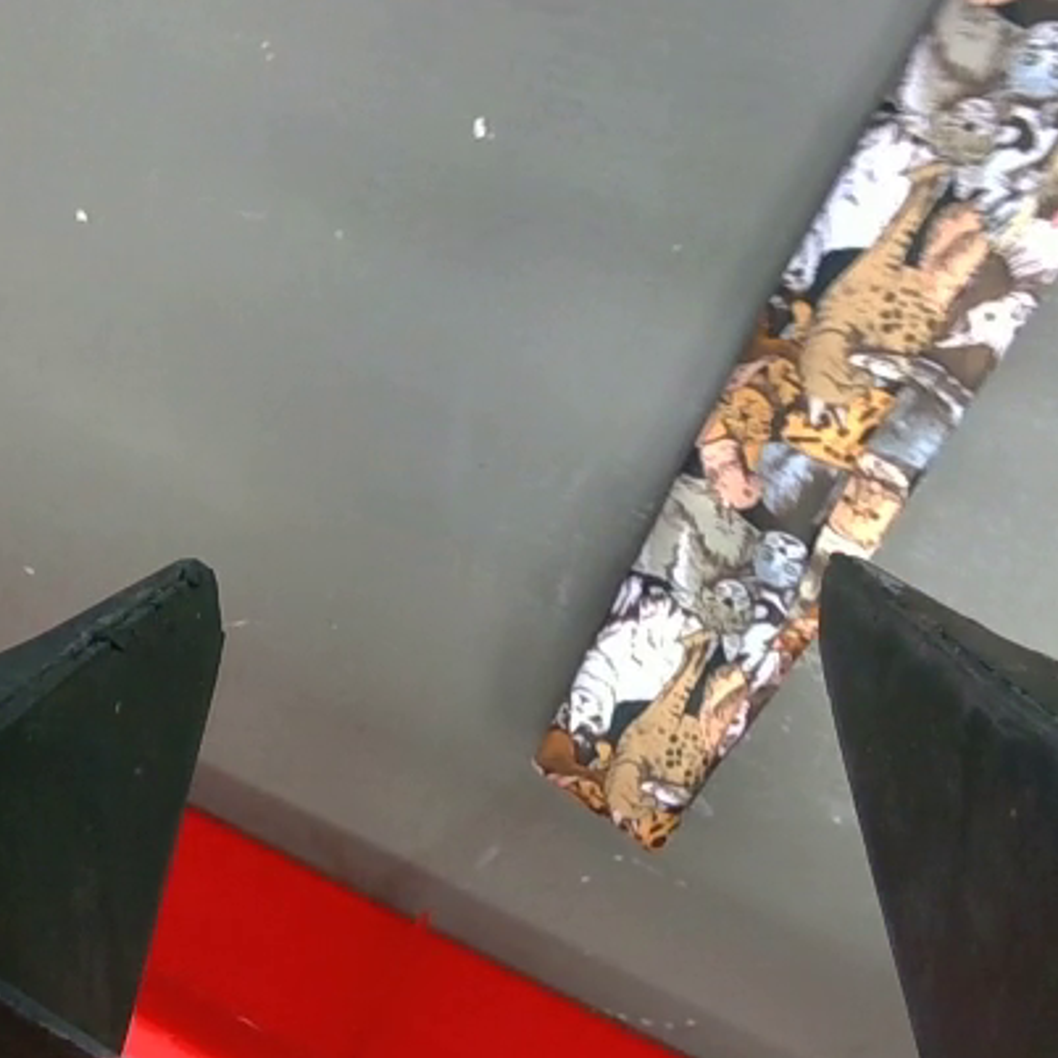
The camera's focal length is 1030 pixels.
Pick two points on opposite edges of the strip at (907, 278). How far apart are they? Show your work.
Actual size ≈ 4.4 cm
Opposite edges: (817, 220), (1007, 343)
Apparent size = √((1007 − 817)² + (343 − 220)²) = 226 px
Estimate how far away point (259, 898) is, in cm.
27.7
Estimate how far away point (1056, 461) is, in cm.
20.4
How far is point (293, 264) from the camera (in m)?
0.243
